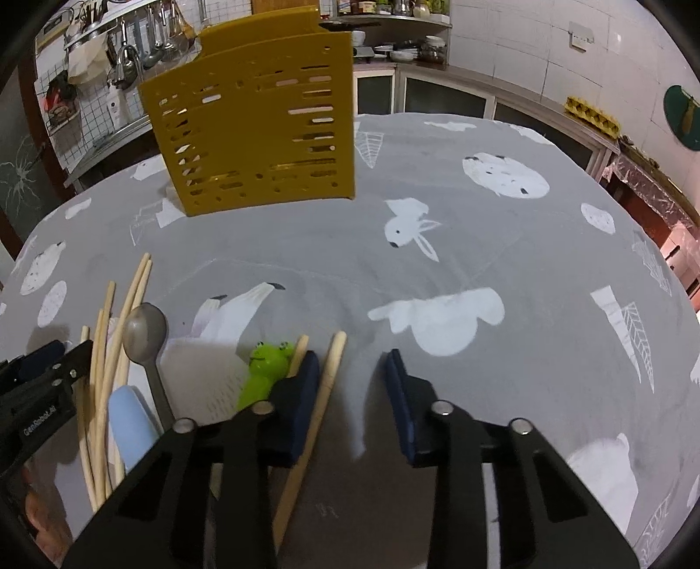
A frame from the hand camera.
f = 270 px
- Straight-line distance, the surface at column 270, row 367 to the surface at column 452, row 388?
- 8.4 cm.
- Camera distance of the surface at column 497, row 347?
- 12.6 cm.
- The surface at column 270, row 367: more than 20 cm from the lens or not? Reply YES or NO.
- NO.
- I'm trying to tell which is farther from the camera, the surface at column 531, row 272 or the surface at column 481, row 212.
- The surface at column 481, row 212.
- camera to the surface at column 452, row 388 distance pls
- 11.5 cm.
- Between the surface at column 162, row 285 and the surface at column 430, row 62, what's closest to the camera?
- The surface at column 162, row 285.
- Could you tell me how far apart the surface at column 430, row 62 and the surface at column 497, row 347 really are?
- 176.5 cm.
